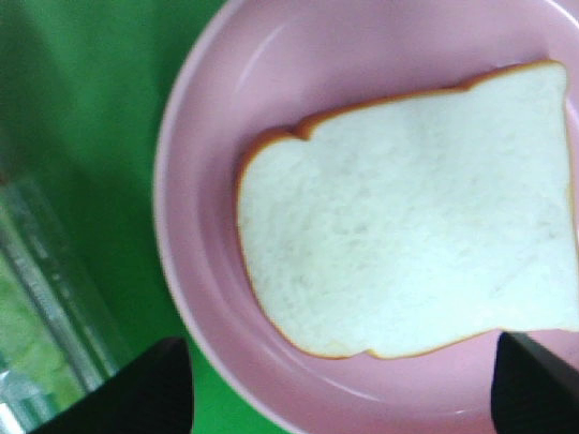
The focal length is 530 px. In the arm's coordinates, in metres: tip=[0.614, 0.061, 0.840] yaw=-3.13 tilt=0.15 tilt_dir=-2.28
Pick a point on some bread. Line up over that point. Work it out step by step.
Bread: pixel (405, 225)
Going straight down, the gripper lands at: (314, 263)
Gap right in the picture ≈ 0.033 m
Gap up in the picture ≈ 0.016 m
Picture right, in the arm's axes = (cos(yaw), sin(yaw)) = (cos(-3.13), sin(-3.13)) = (-1.000, -0.012)
Picture up, in the arm's axes = (-sin(yaw), cos(yaw)) = (0.012, -1.000)
Move = gap right × picture right + gap up × picture up = 0.033 × (-1.000, -0.012) + 0.016 × (0.012, -1.000) = (-0.033, -0.016) m
Target = tip + move = (0.614, 0.061) + (-0.033, -0.016) = (0.581, 0.045) m
Length of the move = √((-0.033)² + (-0.016)²) = 0.037 m
Lined up before moving (within 0.02 m)? 0.037 ≥ 0.02, so no
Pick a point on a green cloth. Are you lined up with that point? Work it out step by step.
Green cloth: pixel (89, 66)
Going straight down, the gripper lands at: (314, 263)
Gap right in the picture ≈ -0.083 m
Gap up in the picture ≈ 0.070 m
Picture right, in the arm's axes = (cos(yaw), sin(yaw)) = (cos(-3.13), sin(-3.13)) = (-1.000, -0.012)
Picture up, in the arm's axes = (-sin(yaw), cos(yaw)) = (0.012, -1.000)
Move = gap right × picture right + gap up × picture up = -0.083 × (-1.000, -0.012) + 0.070 × (0.012, -1.000) = (0.084, -0.069) m
Target = tip + move = (0.614, 0.061) + (0.084, -0.069) = (0.698, -0.008) m
Length of the move = √(0.084² + (-0.069)²) = 0.109 m
Lined up (within 0.02 m)? 0.109 ≥ 0.02, so no
